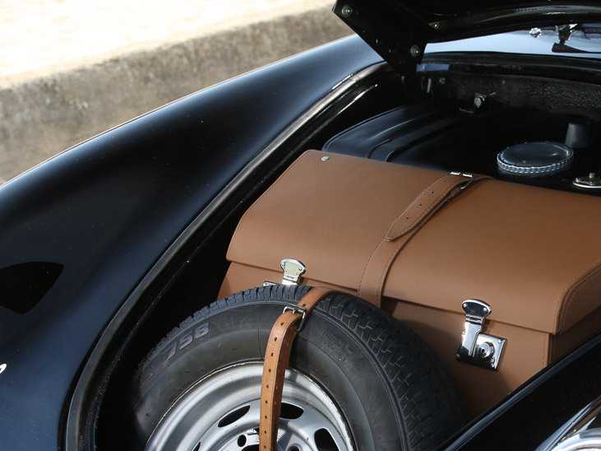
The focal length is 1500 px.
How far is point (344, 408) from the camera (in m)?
2.37
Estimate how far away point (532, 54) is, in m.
3.12
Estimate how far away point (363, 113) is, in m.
3.28
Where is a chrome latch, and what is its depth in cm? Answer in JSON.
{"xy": [478, 339], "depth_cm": 246.8}
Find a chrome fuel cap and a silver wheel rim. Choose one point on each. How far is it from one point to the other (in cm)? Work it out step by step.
Chrome fuel cap: at (535, 159), depth ≈ 286.5 cm
Silver wheel rim: at (237, 439), depth ≈ 253.0 cm
Difference in the image plane ≈ 72.6 cm
Depth difference = 286.5 − 253.0 = 33.5 cm
Straight-line distance = √(difference in the image plane² + depth difference²) = √(72.6² + 33.5²) = 80.0 cm
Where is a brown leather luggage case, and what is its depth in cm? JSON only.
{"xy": [459, 257], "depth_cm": 252.1}
